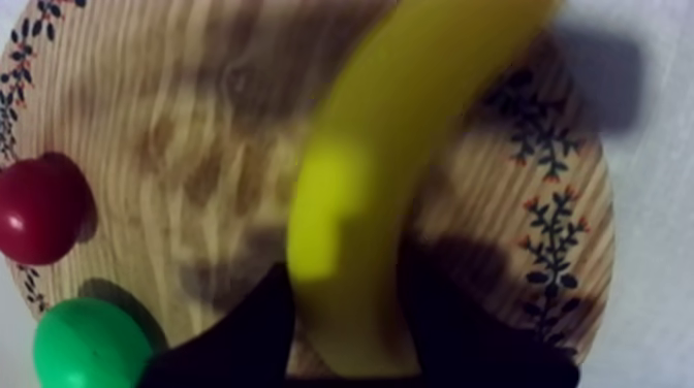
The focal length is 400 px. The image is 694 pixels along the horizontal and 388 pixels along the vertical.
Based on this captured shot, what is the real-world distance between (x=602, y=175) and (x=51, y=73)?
0.775 ft

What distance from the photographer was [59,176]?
0.482ft

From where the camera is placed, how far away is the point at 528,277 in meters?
0.134

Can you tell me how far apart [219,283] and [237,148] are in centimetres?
6.3

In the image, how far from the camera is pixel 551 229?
0.414 feet

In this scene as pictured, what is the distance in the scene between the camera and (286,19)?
12.5 cm

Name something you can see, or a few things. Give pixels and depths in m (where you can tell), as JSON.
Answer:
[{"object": "round wooden board", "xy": [207, 124], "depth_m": 0.147}, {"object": "green pear", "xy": [87, 345], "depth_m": 0.144}, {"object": "yellow banana", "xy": [382, 175]}, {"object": "small red fruit", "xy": [37, 212], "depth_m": 0.133}]

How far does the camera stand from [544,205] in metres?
0.124

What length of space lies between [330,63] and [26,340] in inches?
12.81

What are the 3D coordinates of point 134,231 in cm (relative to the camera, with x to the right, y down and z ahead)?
(-10.1, 1.7, 17.1)

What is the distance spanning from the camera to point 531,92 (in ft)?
0.368

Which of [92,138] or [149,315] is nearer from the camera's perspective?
[92,138]

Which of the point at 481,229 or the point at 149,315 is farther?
the point at 149,315

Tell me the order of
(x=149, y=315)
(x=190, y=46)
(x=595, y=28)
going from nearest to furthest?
(x=595, y=28) < (x=190, y=46) < (x=149, y=315)

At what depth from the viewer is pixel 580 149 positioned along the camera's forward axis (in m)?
0.115

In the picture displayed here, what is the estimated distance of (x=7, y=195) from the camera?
125 millimetres

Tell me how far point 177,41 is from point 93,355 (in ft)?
0.460

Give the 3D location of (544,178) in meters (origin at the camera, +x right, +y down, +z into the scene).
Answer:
(0.066, -0.006, 0.122)
